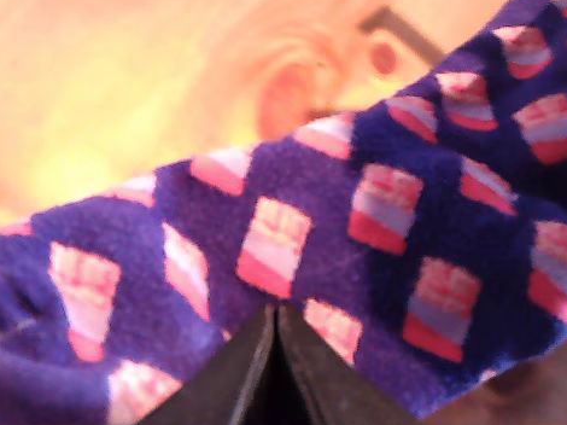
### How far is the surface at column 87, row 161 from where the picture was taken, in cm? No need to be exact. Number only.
14

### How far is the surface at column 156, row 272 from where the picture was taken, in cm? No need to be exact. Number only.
12

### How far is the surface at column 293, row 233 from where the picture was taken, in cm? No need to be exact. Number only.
13

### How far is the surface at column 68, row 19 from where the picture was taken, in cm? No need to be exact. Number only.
16

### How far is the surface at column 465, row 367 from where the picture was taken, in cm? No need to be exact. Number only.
13

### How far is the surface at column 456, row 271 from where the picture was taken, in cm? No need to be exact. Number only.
13

